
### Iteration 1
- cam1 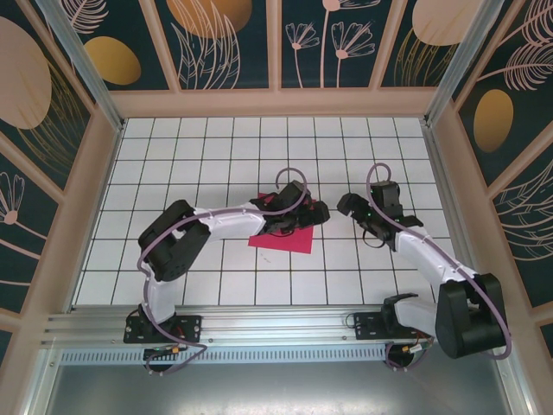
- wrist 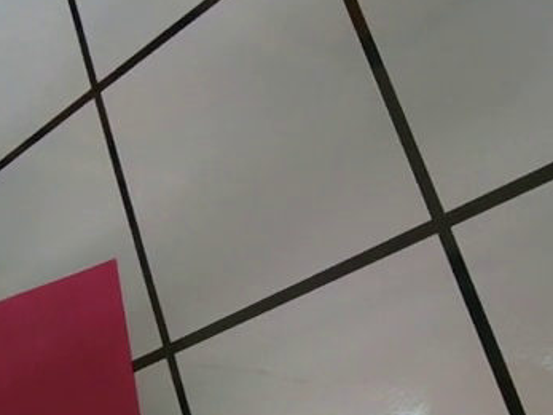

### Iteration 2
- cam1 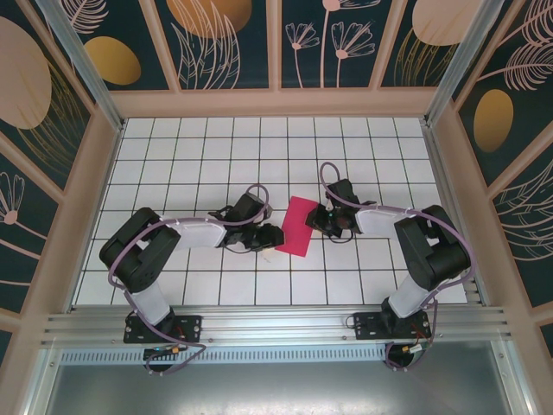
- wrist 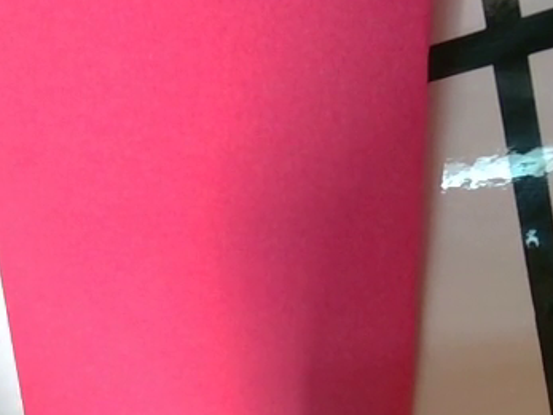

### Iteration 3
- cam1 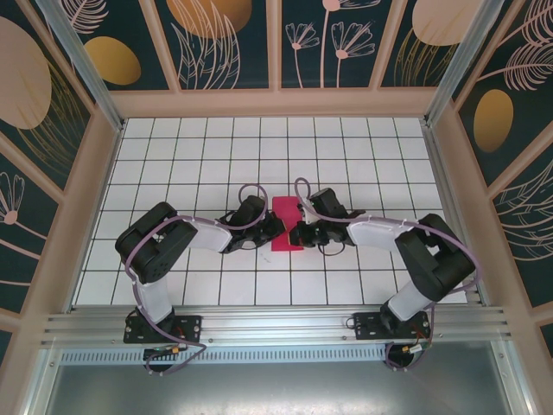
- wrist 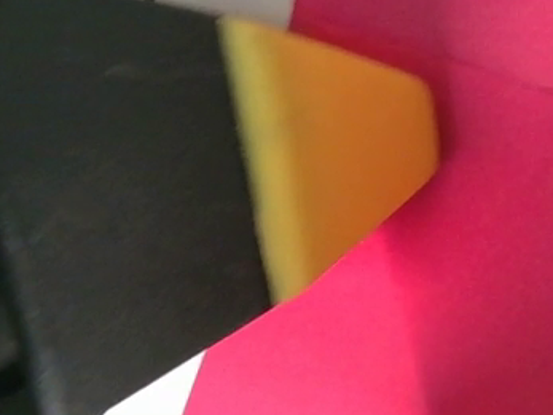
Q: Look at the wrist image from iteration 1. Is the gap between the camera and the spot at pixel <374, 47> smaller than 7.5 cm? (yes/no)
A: no
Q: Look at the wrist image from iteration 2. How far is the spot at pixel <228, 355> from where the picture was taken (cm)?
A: That's 10.4 cm.
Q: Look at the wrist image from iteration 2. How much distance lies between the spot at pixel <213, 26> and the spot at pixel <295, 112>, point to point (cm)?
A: The distance is about 1.8 cm.
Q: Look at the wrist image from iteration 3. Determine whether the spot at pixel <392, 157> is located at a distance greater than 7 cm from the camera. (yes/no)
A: yes
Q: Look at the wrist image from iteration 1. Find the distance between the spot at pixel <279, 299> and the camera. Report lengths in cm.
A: Around 18.6 cm.
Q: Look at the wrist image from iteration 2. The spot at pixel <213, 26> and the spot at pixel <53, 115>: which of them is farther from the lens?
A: The spot at pixel <53, 115> is the more distant one.
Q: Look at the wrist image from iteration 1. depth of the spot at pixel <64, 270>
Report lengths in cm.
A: 23.8 cm, roughly.
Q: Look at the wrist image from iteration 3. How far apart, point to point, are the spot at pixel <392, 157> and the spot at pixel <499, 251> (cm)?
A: Estimated: 2.5 cm.
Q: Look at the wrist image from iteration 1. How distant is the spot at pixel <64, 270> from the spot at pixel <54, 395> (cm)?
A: Estimated: 4.7 cm.
